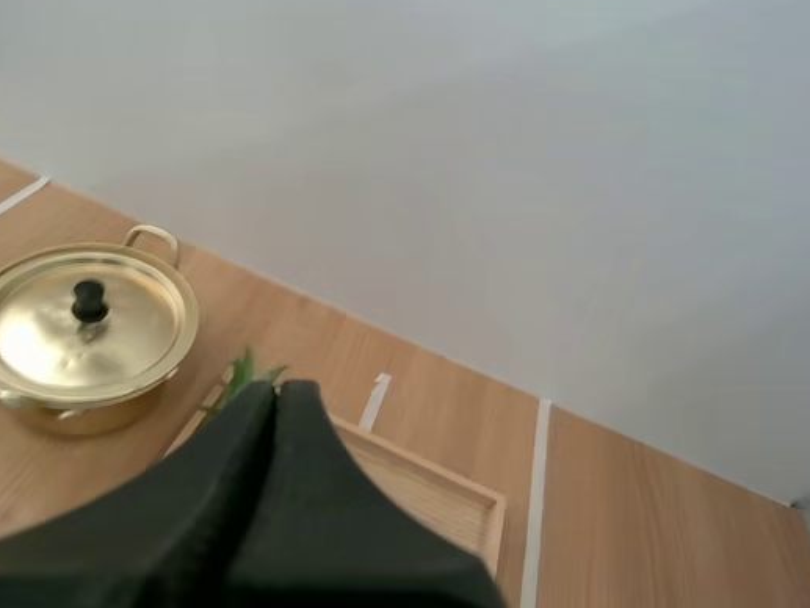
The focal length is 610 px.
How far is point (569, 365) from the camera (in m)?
0.60
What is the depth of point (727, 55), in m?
0.42
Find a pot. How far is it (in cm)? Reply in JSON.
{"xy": [80, 331], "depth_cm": 46.3}
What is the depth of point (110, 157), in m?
0.66
